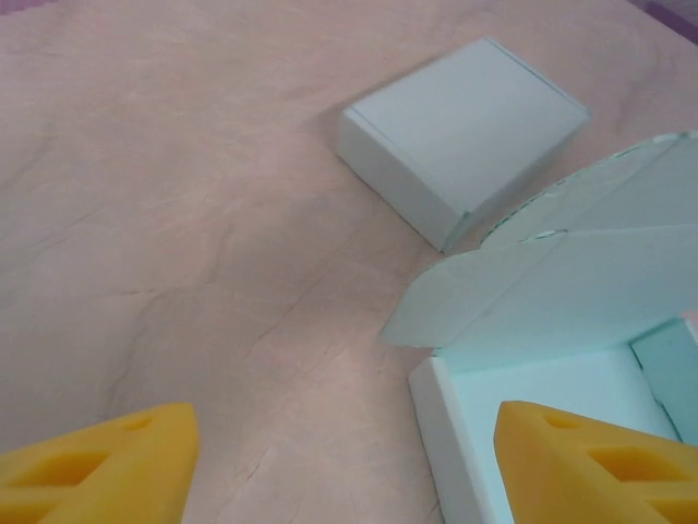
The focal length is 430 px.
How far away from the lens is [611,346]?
0.850ft

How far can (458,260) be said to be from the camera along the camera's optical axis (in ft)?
0.40

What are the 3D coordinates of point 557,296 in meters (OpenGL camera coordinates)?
(0.081, -0.012, -0.160)

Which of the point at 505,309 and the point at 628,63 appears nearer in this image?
the point at 505,309

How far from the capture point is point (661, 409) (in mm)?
246

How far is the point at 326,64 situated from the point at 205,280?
20.9 cm

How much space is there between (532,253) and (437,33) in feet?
1.11

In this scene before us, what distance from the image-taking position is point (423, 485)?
20.9 cm

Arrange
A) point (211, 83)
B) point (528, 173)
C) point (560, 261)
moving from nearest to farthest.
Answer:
point (560, 261) → point (528, 173) → point (211, 83)

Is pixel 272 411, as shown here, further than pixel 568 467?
Yes

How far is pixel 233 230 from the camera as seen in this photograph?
0.26 meters

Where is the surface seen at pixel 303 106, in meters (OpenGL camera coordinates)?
(-0.029, 0.117, -0.319)

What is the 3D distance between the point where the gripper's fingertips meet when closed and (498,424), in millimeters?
33

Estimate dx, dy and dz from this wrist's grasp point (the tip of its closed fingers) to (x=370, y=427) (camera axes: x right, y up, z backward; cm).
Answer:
(1.3, -4.8, -12.5)

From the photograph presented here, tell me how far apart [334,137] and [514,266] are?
0.21m

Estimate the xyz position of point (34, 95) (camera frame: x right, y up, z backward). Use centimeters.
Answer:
(-20.8, 11.3, -28.5)

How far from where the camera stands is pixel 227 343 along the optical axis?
227 mm

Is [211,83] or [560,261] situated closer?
[560,261]

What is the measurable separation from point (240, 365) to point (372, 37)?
303 millimetres

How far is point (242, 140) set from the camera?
295 millimetres

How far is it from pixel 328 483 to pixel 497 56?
1.013 feet

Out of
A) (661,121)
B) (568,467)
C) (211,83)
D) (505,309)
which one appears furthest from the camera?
(661,121)

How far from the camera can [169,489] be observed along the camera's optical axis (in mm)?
81

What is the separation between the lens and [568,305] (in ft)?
0.56

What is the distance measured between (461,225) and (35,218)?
0.25m

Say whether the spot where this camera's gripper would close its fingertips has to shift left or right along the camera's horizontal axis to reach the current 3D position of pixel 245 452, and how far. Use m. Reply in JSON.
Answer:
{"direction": "left", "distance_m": 0.047}

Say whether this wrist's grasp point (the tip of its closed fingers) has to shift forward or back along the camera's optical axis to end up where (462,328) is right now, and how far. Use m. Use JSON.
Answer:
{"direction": "forward", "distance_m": 0.082}
